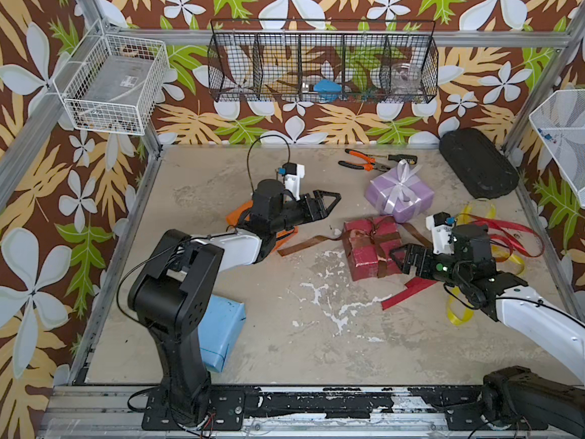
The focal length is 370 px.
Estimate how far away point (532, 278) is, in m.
0.945
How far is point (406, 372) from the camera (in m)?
0.813
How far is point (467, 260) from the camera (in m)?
0.697
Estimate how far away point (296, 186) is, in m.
0.853
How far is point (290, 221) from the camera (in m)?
0.825
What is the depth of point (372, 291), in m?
0.926
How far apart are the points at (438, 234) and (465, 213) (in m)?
0.306
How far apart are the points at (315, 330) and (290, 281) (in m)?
0.136
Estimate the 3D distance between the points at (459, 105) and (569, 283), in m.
0.579
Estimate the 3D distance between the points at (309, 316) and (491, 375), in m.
0.395
